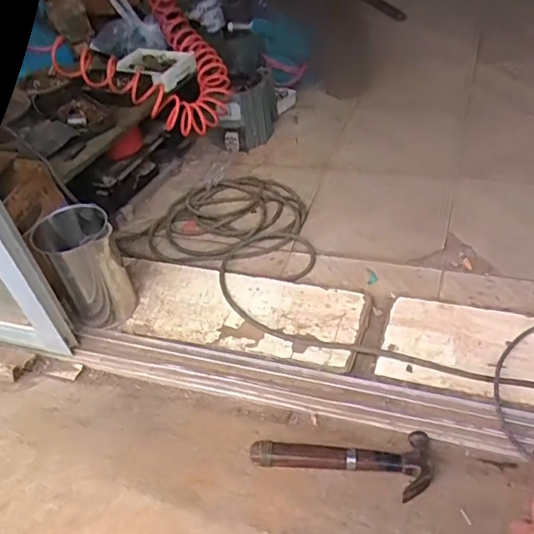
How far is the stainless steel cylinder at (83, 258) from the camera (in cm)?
105.8
